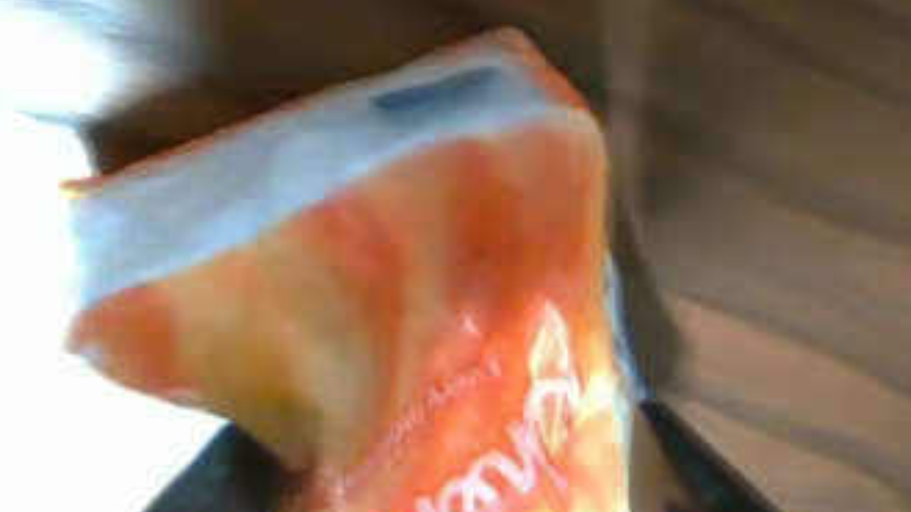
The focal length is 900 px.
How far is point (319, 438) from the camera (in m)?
0.085
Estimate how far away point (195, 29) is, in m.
0.097
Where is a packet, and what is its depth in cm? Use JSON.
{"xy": [344, 258], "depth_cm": 8.3}
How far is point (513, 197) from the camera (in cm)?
8.8
